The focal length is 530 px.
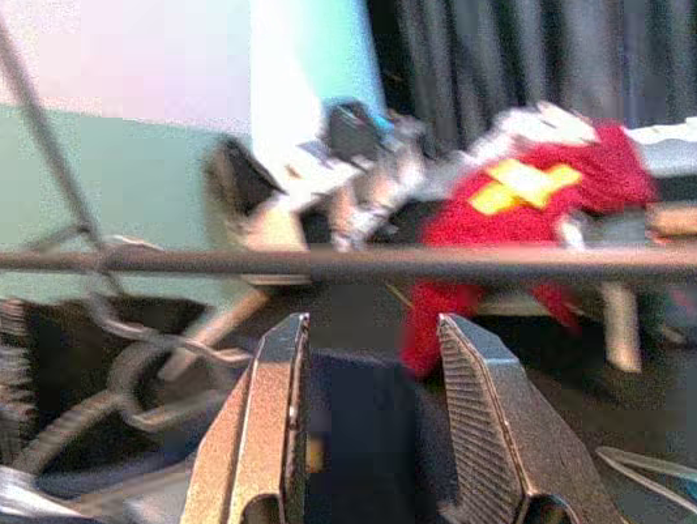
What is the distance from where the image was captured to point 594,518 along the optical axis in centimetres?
6.8

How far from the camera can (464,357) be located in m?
0.097

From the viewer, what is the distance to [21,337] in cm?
47.9

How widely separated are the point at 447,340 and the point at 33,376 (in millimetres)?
487

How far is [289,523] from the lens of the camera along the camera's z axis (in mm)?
70

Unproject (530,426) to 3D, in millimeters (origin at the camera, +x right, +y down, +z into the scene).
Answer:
(26, 24, 79)

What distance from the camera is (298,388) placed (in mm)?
85

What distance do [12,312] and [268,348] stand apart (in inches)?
19.05

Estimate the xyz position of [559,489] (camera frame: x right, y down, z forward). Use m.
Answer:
(0.027, 0.029, 0.070)

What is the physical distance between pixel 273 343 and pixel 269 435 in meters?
0.022

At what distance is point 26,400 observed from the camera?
1.567 ft

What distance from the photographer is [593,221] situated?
1302 millimetres

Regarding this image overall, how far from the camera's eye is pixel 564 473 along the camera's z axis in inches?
2.86

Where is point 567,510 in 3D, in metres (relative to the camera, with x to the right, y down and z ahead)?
(0.027, 0.031, 0.069)

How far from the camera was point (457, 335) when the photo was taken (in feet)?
0.335

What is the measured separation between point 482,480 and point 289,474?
32mm
